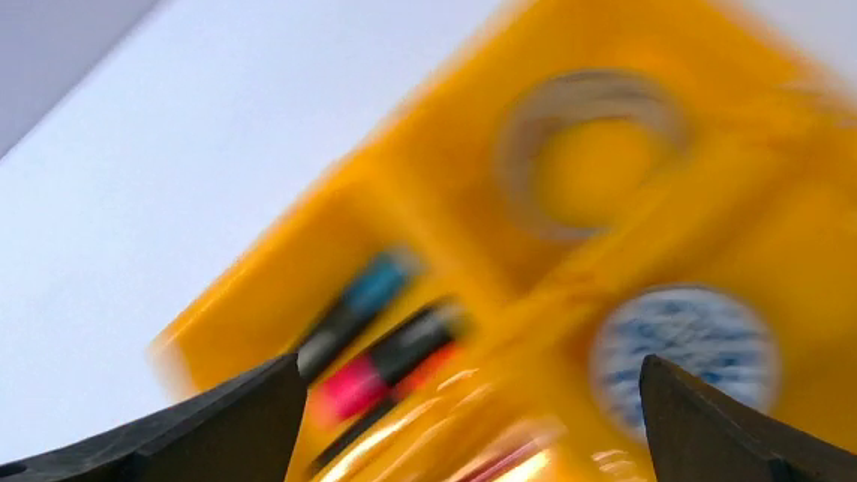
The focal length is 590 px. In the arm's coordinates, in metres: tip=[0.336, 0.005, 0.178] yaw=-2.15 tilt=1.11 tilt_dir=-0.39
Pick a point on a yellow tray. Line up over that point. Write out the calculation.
Yellow tray: at (794, 208)
Spot straight below the gripper: (566, 389)
Gap right in the picture ≈ 0.098 m
Gap up in the picture ≈ 0.084 m
Picture right, in the arm's axes = (cos(yaw), sin(yaw)) = (cos(-2.15), sin(-2.15)) = (-0.547, -0.837)
Picture up, in the arm's axes = (-sin(yaw), cos(yaw)) = (0.837, -0.547)
Move = gap right · picture right + gap up · picture up = 0.098 · (-0.547, -0.837) + 0.084 · (0.837, -0.547) = (0.017, -0.128) m
New position = tip + move = (0.336, 0.005) + (0.017, -0.128) = (0.353, -0.123) m
Distance to move = √(0.017² + (-0.128)²) = 0.129 m
Lined up already (within 0.02 m)? 0.129 ≥ 0.02, so no
